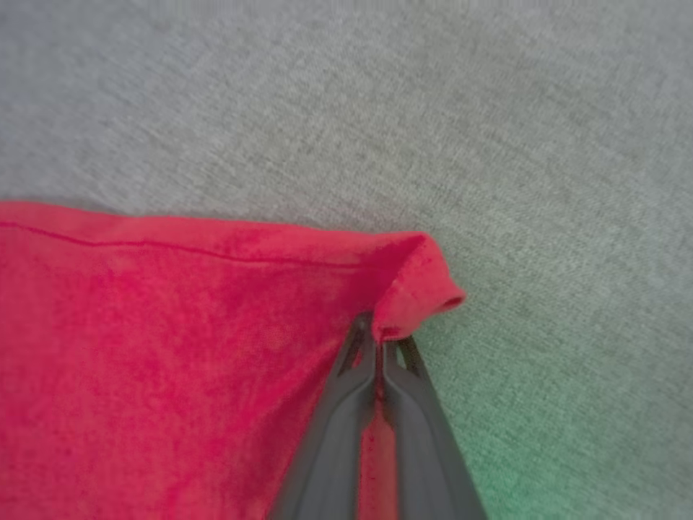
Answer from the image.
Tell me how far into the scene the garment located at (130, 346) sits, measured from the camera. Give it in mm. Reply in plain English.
It's about 98 mm away.
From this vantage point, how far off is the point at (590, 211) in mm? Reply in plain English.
It's roughly 107 mm from the lens.
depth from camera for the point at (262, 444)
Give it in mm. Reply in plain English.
Roughly 95 mm.
